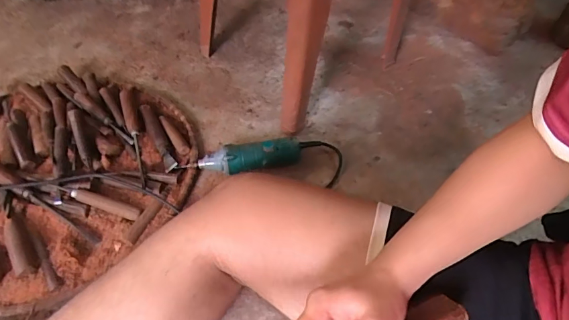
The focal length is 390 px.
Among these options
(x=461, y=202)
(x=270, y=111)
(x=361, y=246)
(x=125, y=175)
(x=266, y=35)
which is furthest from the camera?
(x=266, y=35)

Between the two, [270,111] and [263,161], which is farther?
[270,111]

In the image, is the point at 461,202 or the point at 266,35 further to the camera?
the point at 266,35

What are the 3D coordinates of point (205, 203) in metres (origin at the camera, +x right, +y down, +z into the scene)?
(-0.099, 0.054, 0.490)

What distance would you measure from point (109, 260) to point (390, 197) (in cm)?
47.6

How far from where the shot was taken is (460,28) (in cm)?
99.7

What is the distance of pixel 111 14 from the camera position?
0.89m

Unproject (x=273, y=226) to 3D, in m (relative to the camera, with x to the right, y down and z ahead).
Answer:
(-0.013, 0.078, 0.456)

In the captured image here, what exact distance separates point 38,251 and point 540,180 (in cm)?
64.8

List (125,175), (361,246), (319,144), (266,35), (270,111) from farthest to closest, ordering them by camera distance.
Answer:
(266,35) → (270,111) → (319,144) → (125,175) → (361,246)

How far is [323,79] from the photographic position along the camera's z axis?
89.2cm

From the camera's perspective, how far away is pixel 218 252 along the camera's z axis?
0.46 metres

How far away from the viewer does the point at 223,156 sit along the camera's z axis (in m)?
0.69

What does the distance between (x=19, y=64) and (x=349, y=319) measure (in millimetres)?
823

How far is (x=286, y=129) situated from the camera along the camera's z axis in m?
0.77

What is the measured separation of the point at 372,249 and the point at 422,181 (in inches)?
13.33

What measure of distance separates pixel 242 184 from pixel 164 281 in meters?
0.14

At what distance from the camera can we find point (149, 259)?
459 mm

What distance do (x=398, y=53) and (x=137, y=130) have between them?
0.63 metres

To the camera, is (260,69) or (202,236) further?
(260,69)

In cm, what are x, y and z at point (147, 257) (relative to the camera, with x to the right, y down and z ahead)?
(-16.0, 11.5, 46.0)

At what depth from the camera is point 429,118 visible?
2.784 feet

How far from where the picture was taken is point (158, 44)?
2.834ft
